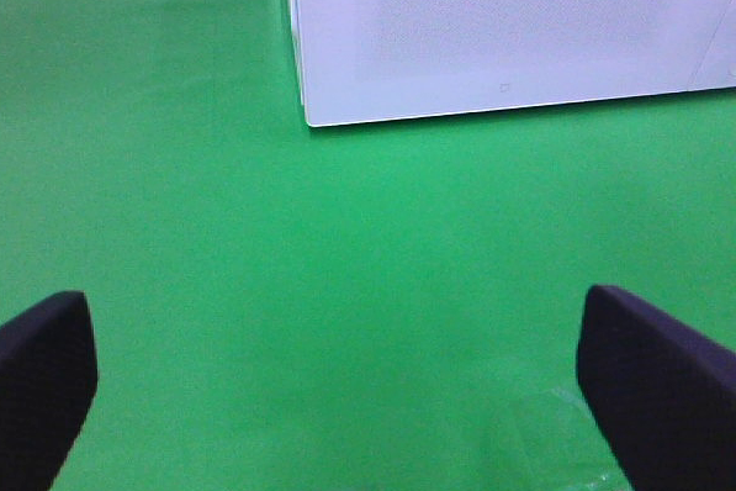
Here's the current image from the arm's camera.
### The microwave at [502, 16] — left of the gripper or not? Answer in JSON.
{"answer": false}

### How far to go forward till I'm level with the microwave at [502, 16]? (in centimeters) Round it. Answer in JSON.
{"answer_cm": 40}

